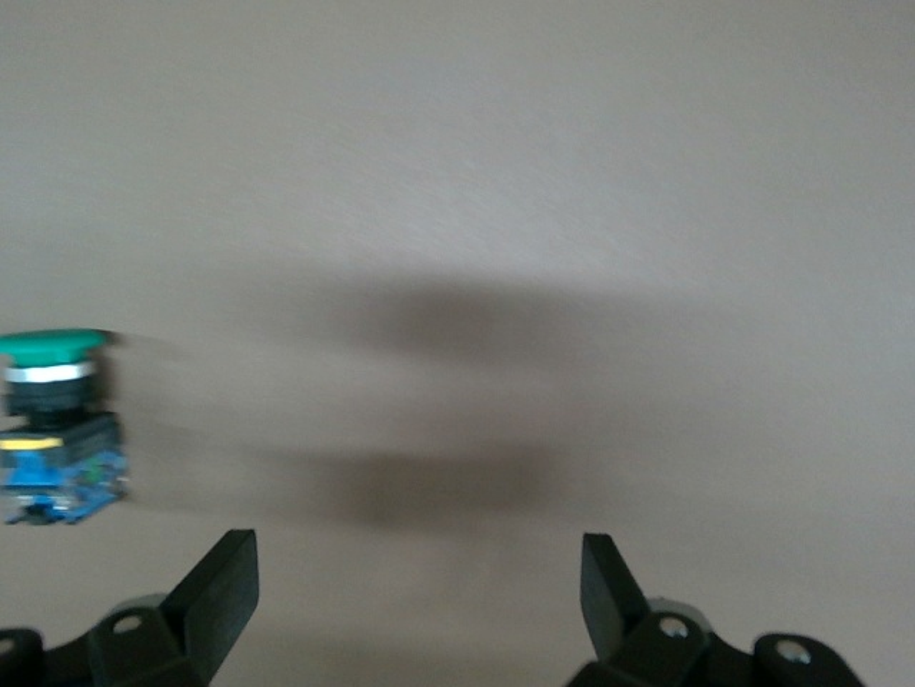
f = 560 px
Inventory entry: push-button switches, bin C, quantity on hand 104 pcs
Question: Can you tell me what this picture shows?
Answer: Two black gripper fingers reach in from the bottom of the view toward a plain grey surface, with a green-topped push button on a blue and black base at the left edge.

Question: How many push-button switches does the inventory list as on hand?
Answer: 104 pcs

Question: how much do we translate the arm in the plane at right angles to the fingers to target the button at pixel (57, 421)
Use inches. Number only. Positive means right and up.
Answer: -6.0, 0.9

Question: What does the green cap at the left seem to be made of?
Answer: Plastic, by the look of it.

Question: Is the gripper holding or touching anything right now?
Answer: No, nothing.

